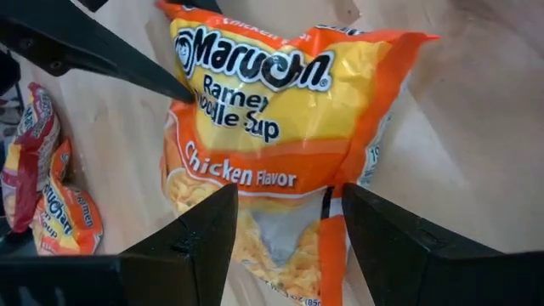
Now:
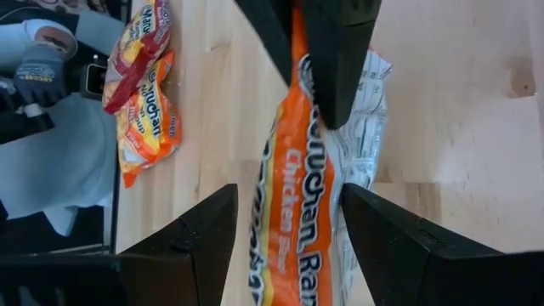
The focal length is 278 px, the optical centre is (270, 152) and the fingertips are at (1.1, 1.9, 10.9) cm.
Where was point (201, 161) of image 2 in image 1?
[125, 241]
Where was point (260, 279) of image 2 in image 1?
out of view
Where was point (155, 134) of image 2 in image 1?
[67, 232]
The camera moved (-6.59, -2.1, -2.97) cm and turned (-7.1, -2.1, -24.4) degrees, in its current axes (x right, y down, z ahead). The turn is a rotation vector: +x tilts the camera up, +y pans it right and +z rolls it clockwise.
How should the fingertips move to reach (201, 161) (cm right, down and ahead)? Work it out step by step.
Same point in image 1: (125, 241)
Lens distortion: small
Without the rotation = (125, 241) rotated by (7.1, 2.1, 24.4) degrees = (124, 142)
Shift in x = 124 - 201 = -77 px
Pixels from centre = 124 - 270 = -146 px
Depth = (focal length · move right - pixels from centre · move ahead) / shift = (278 · (-6.59) - (-146) · (-2.97)) / (-77) = (-1832.02 - 433.62) / (-77) = -2265.64 / (-77) = 29.4 cm
Right of the camera = (x - centre x) · depth / focal length = (201 - 270) · 29.4 / 278 = -7.3 cm
Down from the camera = (y - centre y) · depth / focal length = (161 - 152) · 29.4 / 278 = 1.0 cm
Offset = (right, down, depth) - fingertips = (-7.3, 1.0, 29.4) - (1.1, 1.9, 10.9) = (-8.4, -0.9, 18.5) cm
Is that point where the fingertips would close? no
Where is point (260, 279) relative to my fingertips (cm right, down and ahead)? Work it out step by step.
Same point in image 1: out of view, so can't triangulate
Estimated depth ≈ 9.7 cm
Right of the camera = (x - centre x) · depth / focal length = (260 - 270) · 9.7 / 278 = -0.3 cm
Down from the camera = (y - centre y) · depth / focal length = (279 - 152) · 9.7 / 278 = 4.4 cm
Offset = (right, down, depth) - fingertips = (-0.3, 4.4, 9.7) - (1.1, 1.9, 10.9) = (-1.4, 2.5, -1.2) cm
Is that point where the fingertips would close? no
